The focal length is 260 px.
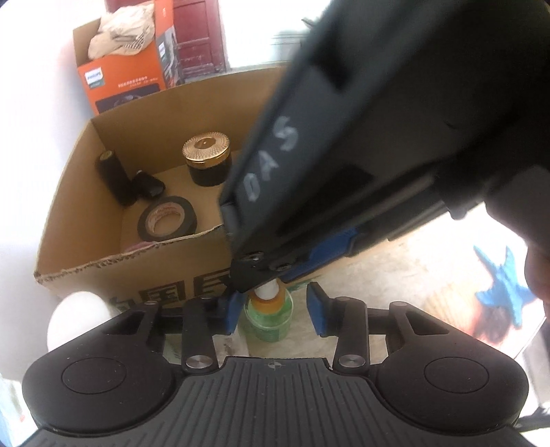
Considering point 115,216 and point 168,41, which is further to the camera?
point 168,41

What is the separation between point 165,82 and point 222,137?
0.97 metres

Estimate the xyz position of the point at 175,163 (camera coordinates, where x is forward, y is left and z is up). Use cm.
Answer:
(30.3, 13.4, 9.0)

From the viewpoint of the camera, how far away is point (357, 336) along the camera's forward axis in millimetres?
77

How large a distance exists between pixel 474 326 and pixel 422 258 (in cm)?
9.1

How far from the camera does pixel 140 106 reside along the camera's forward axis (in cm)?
22.8

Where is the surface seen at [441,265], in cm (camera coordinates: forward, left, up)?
(22.5, -16.5, -3.3)

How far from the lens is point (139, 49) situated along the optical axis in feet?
2.36

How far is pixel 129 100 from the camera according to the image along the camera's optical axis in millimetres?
917

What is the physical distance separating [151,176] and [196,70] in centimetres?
170.0

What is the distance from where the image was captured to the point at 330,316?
10.2cm

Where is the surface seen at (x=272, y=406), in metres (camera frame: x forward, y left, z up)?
(0.048, 0.002, -0.038)

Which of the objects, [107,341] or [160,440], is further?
[107,341]

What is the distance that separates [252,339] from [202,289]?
6.1 cm

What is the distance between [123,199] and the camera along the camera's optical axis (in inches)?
10.16

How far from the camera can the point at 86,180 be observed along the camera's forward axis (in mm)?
194

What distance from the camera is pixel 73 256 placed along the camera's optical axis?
0.497ft

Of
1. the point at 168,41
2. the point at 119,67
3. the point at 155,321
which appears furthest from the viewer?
the point at 168,41

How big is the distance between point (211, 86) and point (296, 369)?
281mm

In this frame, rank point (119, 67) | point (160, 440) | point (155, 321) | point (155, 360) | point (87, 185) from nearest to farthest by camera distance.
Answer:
point (160, 440)
point (155, 360)
point (155, 321)
point (87, 185)
point (119, 67)

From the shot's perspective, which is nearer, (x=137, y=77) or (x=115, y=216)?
(x=115, y=216)

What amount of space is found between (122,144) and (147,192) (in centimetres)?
6.8

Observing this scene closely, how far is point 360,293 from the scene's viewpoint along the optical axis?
21.2cm
